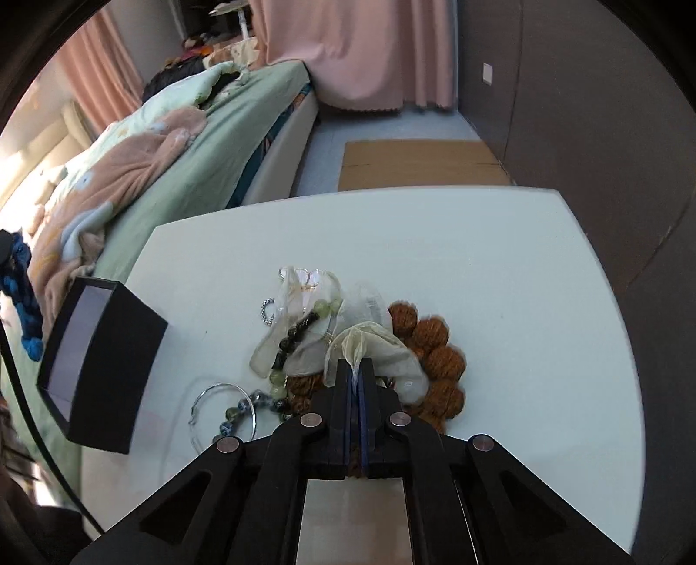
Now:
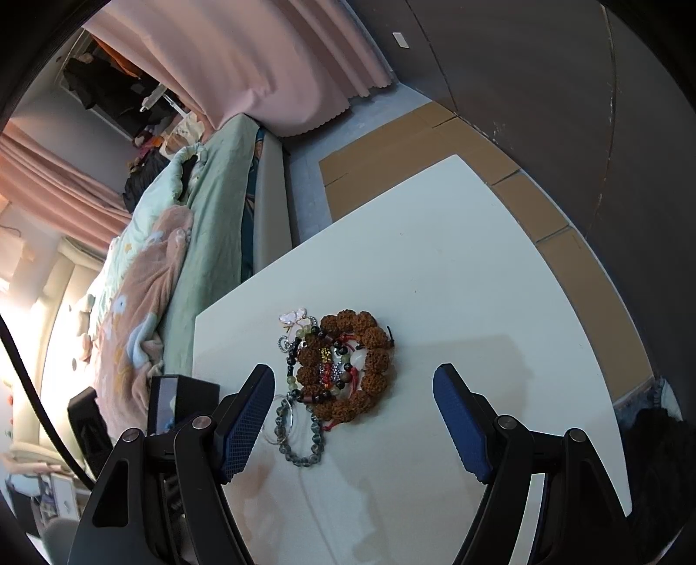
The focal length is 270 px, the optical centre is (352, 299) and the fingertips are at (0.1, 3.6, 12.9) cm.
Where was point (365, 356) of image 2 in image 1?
[427, 386]
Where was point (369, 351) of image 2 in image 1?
[443, 381]
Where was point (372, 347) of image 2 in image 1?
[449, 377]
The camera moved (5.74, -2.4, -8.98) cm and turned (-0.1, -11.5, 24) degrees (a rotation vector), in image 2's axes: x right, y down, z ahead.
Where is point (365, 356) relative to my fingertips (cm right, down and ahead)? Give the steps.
In image 1: (427, 386)
Lens distortion: small
With the camera's turn undone = (427, 386) rotated by (0.1, 11.5, -24) degrees = (521, 340)
Parallax in x = 521 - 365 = 156 px
Pixels from centre = 521 - 352 = 169 px
Depth = (focal length * move right - pixels from centre * move ahead) / parallax = (270 * 5.74 - 169 * (-8.98)) / 156 = (1549.8 - (-1517.62)) / 156 = 3067.42 / 156 = 19.7 cm
Right of the camera: about 1.0 cm
Down from the camera: about 4.3 cm
From the fingertips = (right, down, depth) - fingertips = (1.0, 4.3, 19.7) - (0.1, 3.6, 12.9) = (0.9, 0.7, 6.8) cm
Would closing now pinch that exact spot? no
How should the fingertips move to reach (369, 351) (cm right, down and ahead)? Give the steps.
In image 1: (443, 381)
Lens distortion: small
With the camera's turn undone = (443, 381) rotated by (0.1, 11.5, -24) degrees = (537, 328)
Parallax in x = 537 - 369 = 168 px
Pixels from centre = 537 - 352 = 185 px
Depth = (focal length * move right - pixels from centre * move ahead) / parallax = (270 * 5.74 - 185 * (-8.98)) / 168 = (1549.8 - (-1661.3)) / 168 = 3211.1 / 168 = 19.1 cm
Right of the camera = (x - centre x) * depth / focal length = (369 - 352) * 19.1 / 270 = 1.2 cm
Down from the camera = (y - centre y) * depth / focal length = (351 - 299) * 19.1 / 270 = 3.7 cm
From the fingertips = (right, down, depth) - fingertips = (1.2, 3.7, 19.1) - (0.1, 3.6, 12.9) = (1.1, 0.1, 6.2) cm
Would closing now pinch that exact spot? no
